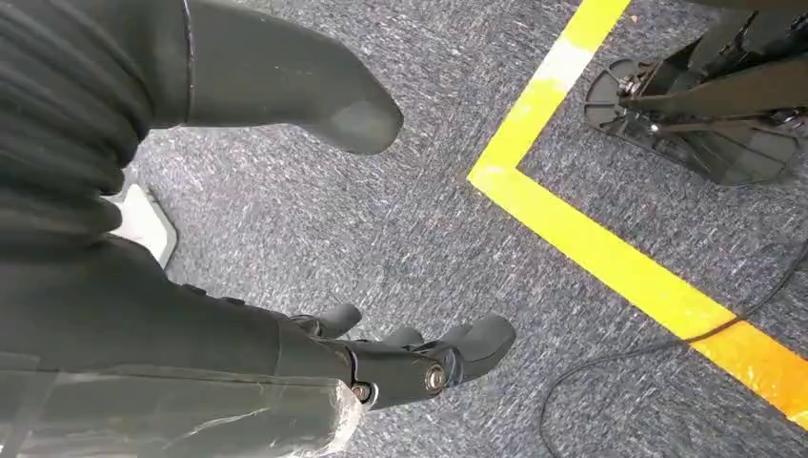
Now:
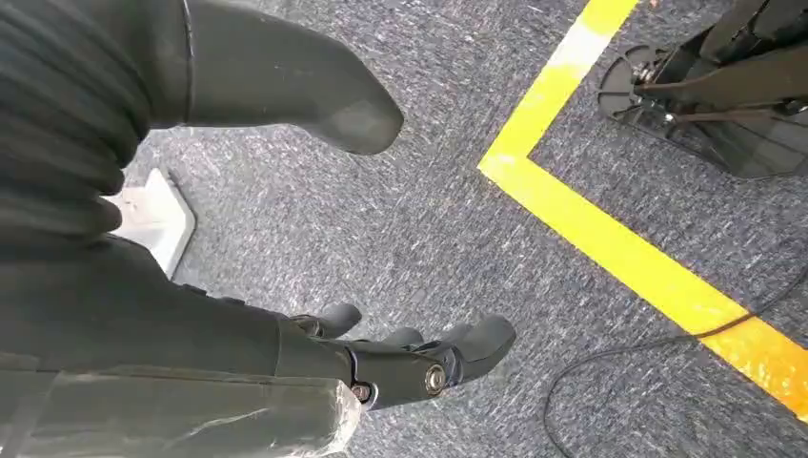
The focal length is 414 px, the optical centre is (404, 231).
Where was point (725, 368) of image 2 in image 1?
[716, 372]
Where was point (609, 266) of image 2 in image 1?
[599, 274]
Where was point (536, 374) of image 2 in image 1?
[531, 384]
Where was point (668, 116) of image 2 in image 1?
[653, 127]
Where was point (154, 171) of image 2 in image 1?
[133, 186]
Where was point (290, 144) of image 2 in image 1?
[275, 158]
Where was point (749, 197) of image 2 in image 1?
[732, 205]
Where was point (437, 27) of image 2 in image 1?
[424, 41]
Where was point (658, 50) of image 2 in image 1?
[641, 63]
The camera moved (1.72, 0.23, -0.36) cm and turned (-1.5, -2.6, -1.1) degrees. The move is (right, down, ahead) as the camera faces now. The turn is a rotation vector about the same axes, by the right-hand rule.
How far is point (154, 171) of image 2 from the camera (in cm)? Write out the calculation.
In image 1: (133, 186)
Lens distortion: small
Without the rotation = (133, 186) rotated by (1.5, 2.6, 1.1) degrees = (159, 172)
Disparity in x = 159 - 154 = 5 px, too small to triangulate
Depth by eye: about 136.1 cm
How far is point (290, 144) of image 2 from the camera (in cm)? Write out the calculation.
In image 1: (275, 158)
Lens distortion: small
Without the rotation = (275, 158) rotated by (1.5, 2.6, 1.1) degrees = (296, 146)
Disparity in x = 296 - 290 = 6 px, too small to triangulate
Depth by eye: about 99.6 cm
